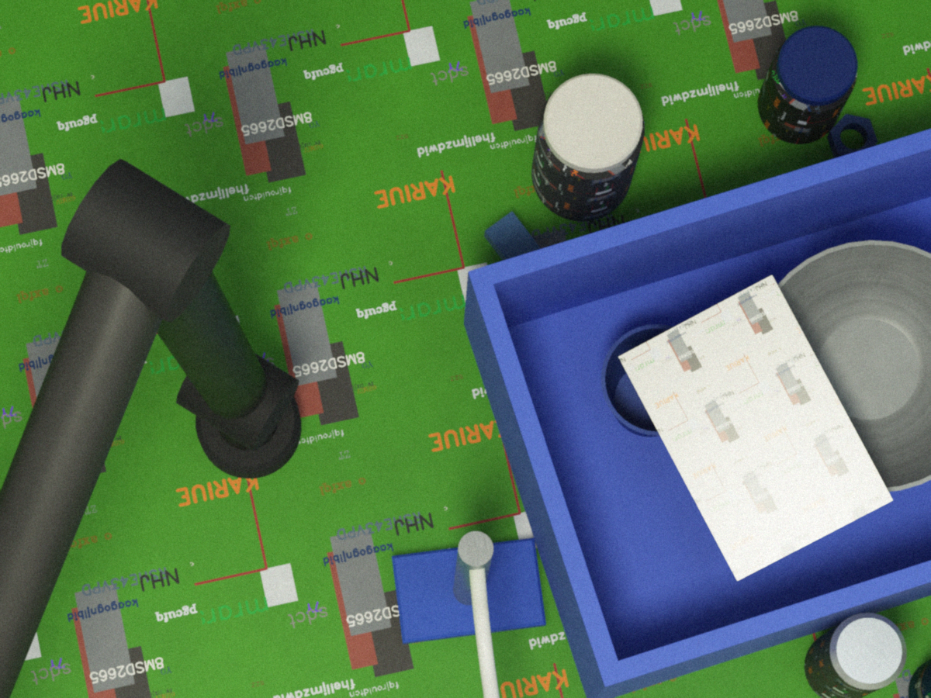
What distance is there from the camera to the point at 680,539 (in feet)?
6.593

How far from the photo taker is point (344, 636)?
199.3 cm

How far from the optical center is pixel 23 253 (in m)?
2.047

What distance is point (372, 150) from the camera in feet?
6.788

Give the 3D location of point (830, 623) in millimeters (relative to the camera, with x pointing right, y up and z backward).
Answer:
(261, -196, -1941)

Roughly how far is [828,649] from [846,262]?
0.275 m

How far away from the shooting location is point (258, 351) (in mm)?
2036

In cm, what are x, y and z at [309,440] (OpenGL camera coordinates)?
(-11.6, -6.8, -202.3)

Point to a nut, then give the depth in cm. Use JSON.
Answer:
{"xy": [851, 124], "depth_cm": 206.6}

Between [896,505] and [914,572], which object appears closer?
[914,572]

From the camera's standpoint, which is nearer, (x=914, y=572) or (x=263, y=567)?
(x=914, y=572)

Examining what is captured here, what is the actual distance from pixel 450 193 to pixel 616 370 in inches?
7.56

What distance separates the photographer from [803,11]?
2.098 m

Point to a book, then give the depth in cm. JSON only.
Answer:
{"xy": [755, 428], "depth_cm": 188.7}

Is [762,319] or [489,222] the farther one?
[489,222]

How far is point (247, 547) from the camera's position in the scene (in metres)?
2.006

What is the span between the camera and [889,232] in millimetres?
2060

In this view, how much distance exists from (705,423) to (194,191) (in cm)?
44.4

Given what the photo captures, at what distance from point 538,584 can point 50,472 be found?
67.0 centimetres
